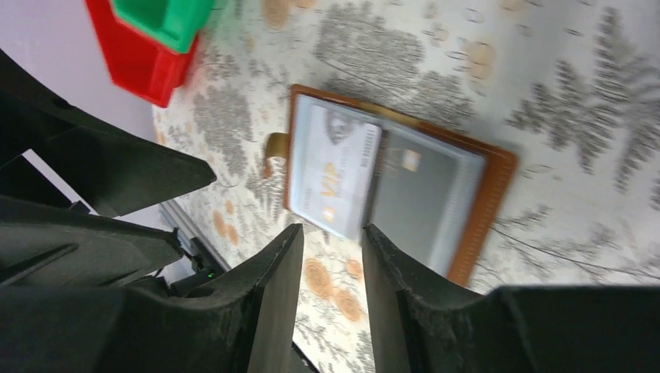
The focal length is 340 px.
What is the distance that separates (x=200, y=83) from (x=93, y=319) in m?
0.425

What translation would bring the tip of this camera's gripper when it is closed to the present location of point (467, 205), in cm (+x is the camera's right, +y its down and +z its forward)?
(6.9, -1.0, 2.2)

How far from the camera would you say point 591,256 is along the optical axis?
0.144m

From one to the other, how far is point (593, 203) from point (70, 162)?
244mm

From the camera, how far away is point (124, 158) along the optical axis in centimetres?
16.8

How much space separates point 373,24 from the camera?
19.9cm

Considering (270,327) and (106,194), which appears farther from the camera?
(106,194)

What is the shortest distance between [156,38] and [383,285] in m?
0.362

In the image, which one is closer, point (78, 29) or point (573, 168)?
point (573, 168)

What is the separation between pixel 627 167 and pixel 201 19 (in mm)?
362

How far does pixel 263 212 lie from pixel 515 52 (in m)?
0.276

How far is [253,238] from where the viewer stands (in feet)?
1.298

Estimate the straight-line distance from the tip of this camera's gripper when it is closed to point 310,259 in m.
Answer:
0.172

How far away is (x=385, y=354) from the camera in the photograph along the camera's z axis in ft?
0.266

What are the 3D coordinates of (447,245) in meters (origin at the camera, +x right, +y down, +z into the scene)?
(0.063, 0.030, 0.184)

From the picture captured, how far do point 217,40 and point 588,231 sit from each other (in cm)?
35.3

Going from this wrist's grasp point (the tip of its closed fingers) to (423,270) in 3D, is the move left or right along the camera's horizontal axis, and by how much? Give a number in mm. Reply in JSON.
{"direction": "right", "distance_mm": 25}

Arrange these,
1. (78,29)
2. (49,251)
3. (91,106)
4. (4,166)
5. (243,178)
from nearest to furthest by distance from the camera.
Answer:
1. (49,251)
2. (4,166)
3. (243,178)
4. (78,29)
5. (91,106)

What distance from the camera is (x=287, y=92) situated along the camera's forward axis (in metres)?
0.279

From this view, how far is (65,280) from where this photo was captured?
5.17 inches

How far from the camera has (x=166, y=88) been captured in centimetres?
40.8

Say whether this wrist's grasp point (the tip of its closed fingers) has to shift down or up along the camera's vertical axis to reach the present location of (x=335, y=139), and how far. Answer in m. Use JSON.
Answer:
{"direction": "up", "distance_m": 0.053}

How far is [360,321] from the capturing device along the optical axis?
0.912 ft

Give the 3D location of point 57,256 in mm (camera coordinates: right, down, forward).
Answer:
(-101, 24, 122)

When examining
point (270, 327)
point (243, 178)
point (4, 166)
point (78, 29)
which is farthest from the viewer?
point (78, 29)

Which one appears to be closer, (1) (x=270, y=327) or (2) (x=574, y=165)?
(1) (x=270, y=327)

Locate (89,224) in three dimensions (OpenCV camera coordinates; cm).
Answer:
(-8.8, 1.2, 12.0)
